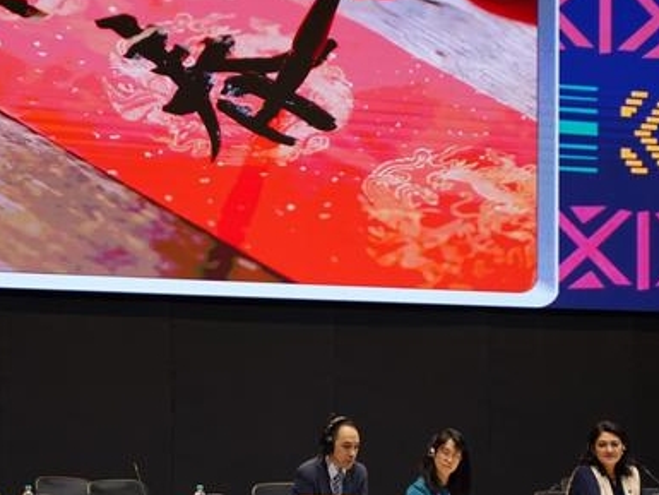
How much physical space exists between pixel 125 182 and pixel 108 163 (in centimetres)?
12

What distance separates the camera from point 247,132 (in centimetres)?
922

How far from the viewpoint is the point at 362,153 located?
947 centimetres

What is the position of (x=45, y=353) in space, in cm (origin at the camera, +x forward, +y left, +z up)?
(913, 142, -53)

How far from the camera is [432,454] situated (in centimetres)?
773

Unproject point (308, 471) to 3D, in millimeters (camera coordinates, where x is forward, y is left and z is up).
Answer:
(7924, 88, -965)

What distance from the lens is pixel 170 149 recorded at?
29.7ft

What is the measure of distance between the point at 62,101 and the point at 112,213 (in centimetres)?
59

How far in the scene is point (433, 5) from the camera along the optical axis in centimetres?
972

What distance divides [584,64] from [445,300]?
1.55 metres

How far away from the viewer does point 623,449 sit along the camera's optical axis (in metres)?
7.75

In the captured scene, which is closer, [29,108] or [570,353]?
[29,108]

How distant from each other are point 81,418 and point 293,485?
1.60 meters

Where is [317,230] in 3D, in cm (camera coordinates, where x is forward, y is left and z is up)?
(936, 6, 9)

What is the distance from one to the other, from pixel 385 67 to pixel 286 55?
0.56m

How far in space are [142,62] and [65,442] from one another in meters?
1.93

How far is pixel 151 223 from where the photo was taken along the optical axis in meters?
8.98

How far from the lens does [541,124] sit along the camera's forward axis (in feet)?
32.6

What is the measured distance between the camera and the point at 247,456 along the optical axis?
9.56 metres

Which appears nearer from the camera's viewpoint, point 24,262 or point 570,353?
point 24,262
